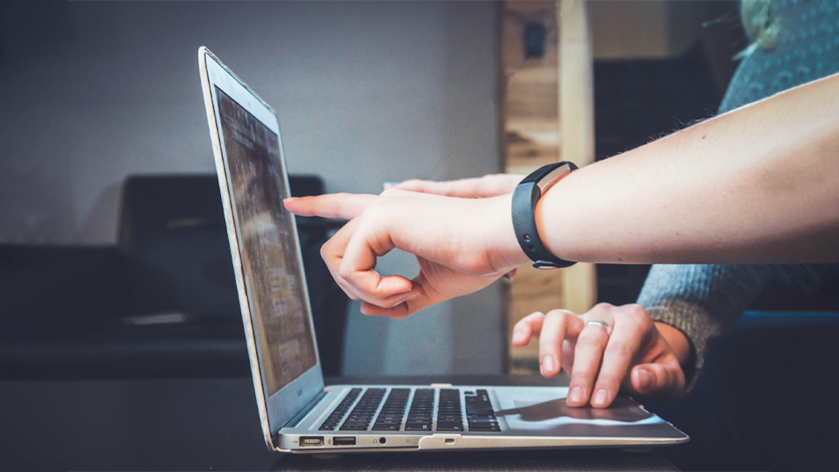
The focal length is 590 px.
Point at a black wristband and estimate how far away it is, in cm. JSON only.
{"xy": [528, 216], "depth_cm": 30.3}
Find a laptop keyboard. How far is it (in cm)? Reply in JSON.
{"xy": [415, 413], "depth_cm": 32.5}
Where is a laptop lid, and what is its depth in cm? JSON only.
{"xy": [262, 245], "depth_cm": 34.4}
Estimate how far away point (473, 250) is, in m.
0.320
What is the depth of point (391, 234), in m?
0.324
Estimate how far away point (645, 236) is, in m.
0.281
